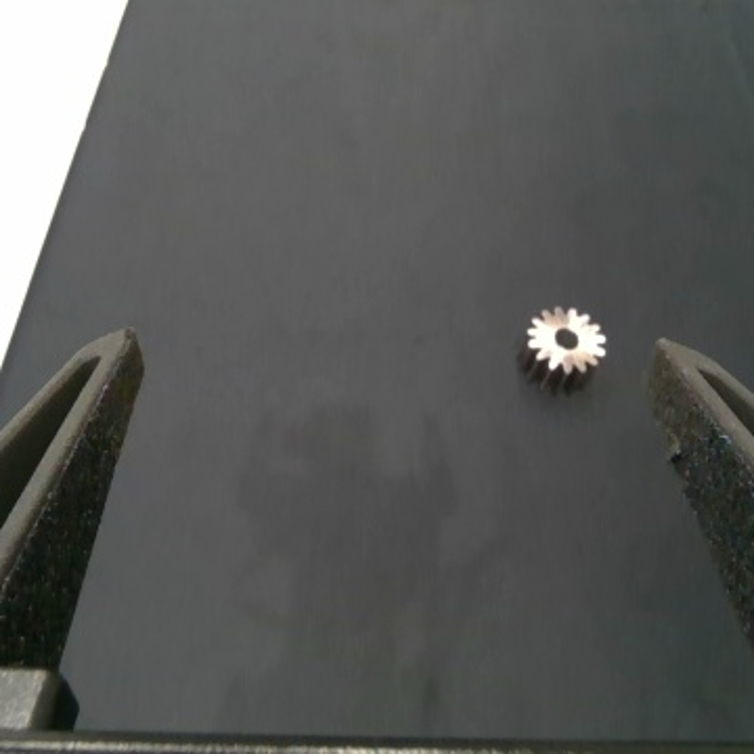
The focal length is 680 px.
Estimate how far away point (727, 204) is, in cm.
54.5
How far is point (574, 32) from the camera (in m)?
0.653
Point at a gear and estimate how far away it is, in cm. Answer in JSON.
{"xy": [562, 352], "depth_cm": 43.2}
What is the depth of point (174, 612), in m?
0.384
